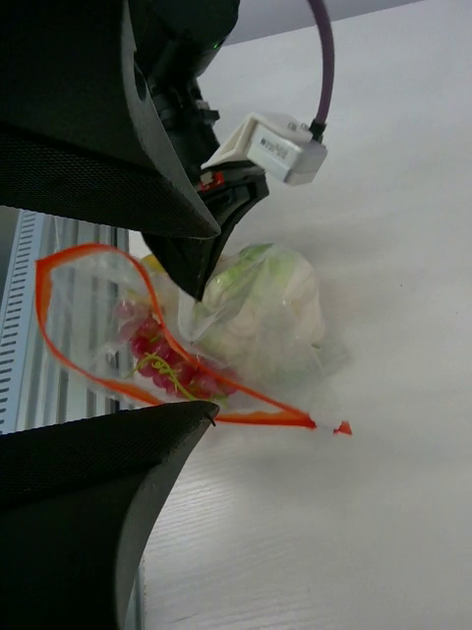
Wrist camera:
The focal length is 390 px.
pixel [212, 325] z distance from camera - 15 inches
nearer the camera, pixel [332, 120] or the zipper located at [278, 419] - the zipper located at [278, 419]
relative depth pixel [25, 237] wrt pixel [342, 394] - 7 inches
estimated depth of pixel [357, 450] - 12 inches
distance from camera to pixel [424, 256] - 16 inches
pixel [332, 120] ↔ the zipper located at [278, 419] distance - 17 inches
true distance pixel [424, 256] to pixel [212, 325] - 9 inches
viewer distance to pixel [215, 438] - 13 inches
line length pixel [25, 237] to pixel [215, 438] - 15 inches
